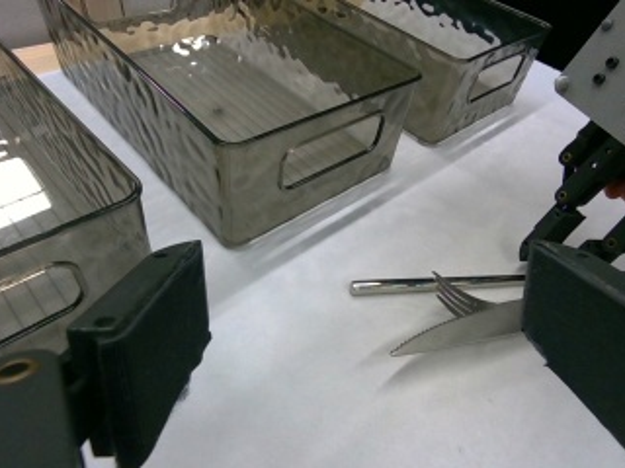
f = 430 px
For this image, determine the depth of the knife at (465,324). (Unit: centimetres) 21.6 cm.
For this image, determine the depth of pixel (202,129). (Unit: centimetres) 20.7 cm.
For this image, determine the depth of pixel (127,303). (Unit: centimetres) 7.1 cm.
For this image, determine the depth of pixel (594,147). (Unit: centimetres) 22.7 cm.
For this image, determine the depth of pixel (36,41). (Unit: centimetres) 41.9 cm.
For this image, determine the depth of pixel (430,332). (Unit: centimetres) 20.9 cm.
